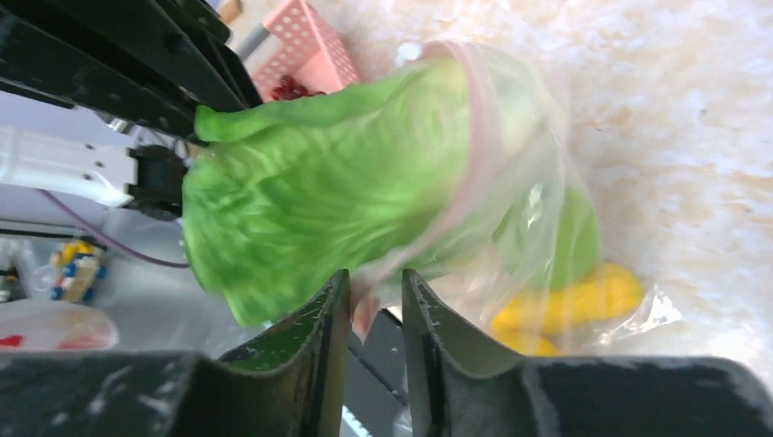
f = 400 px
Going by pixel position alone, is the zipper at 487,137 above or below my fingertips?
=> In the photo, the zipper at 487,137 is above the fingertips.
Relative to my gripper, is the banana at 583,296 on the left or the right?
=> Should be right.
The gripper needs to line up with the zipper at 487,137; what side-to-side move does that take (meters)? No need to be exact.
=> From here, 0.04 m right.
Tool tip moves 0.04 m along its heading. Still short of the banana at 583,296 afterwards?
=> yep
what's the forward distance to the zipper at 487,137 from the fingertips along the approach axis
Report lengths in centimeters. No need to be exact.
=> The zipper at 487,137 is 5 cm ahead.
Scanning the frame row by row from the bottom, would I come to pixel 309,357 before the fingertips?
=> Yep.
